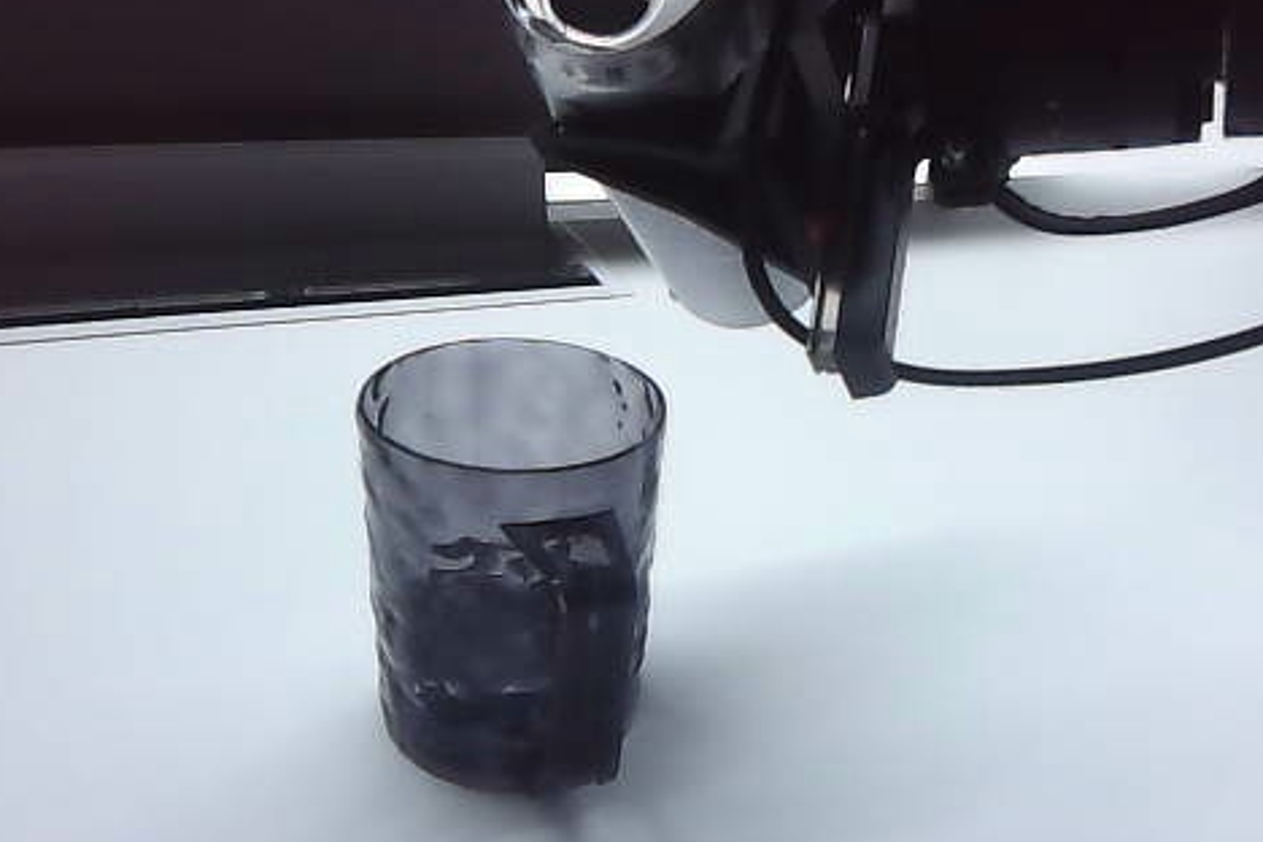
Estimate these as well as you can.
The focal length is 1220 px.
- Give me the width of the dark dimpled cup at x=527, y=697, please. Measure in centimetres.
- 6.8 centimetres or so.
- Figure out the length of the dark dimpled cup at x=527, y=697. Measure in centimetres.
- It's 11.9 centimetres long.
- distance from camera to the dark dimpled cup at x=527, y=697, in centimetres?
- Roughly 30.6 centimetres from the viewpoint.
